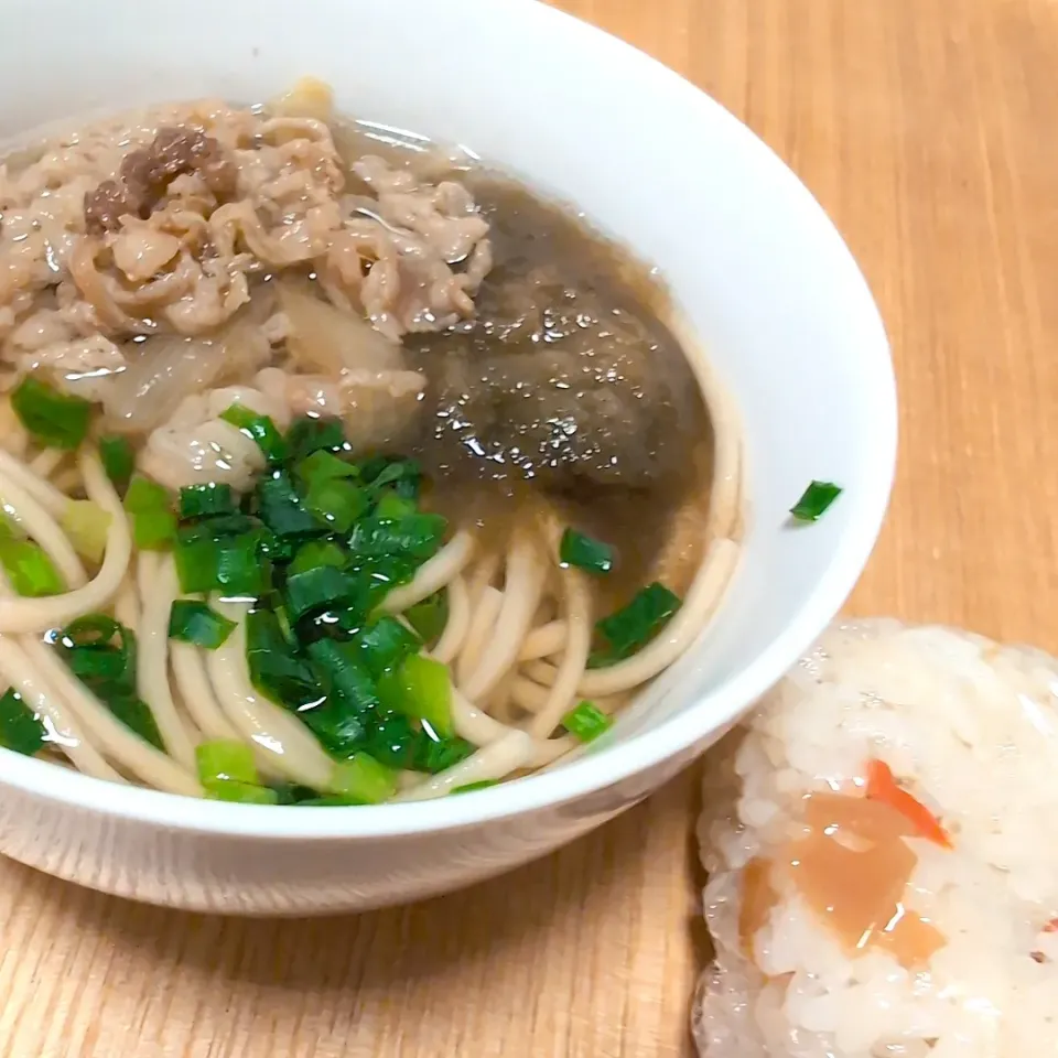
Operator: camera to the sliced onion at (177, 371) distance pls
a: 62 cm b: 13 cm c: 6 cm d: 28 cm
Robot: d
